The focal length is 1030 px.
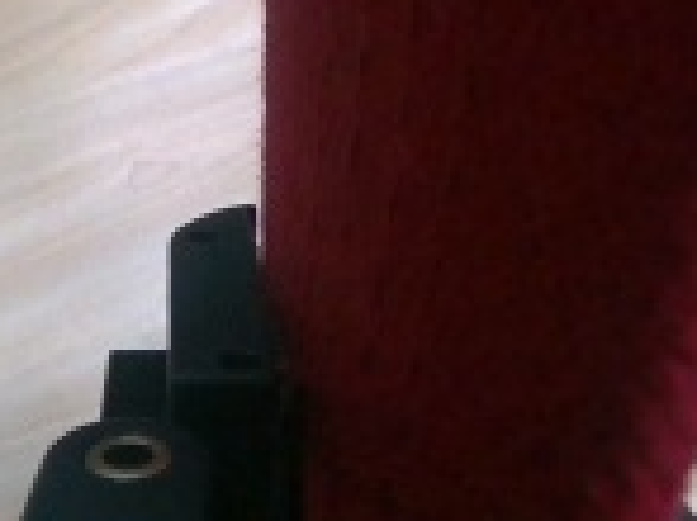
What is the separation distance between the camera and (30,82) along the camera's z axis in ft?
1.142

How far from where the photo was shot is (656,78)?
49 millimetres

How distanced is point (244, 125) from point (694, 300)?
1.047 feet

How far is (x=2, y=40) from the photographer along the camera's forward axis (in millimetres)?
358

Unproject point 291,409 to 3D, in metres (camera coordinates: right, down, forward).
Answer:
(-0.005, 0.012, 0.084)

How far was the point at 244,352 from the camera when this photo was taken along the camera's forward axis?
0.085 metres

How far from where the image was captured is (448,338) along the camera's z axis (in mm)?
63

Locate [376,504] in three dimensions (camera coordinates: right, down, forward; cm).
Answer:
(0.2, 1.7, 7.4)

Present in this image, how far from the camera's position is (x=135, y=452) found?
0.074m

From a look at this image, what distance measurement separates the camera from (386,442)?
7.1 cm

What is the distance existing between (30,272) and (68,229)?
0.021 meters

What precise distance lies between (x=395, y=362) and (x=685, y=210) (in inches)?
0.90

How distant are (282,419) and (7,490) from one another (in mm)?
194

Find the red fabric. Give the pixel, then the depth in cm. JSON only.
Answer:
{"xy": [557, 168], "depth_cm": 5.3}

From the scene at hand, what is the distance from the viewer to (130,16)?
0.386m
